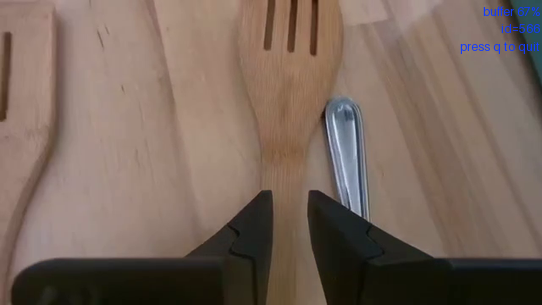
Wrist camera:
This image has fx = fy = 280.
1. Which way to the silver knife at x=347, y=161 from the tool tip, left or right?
right
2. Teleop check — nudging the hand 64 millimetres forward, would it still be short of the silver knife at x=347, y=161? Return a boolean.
false
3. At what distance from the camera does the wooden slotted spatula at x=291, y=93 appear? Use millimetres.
140
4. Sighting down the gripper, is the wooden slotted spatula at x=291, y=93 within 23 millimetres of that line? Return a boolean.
false
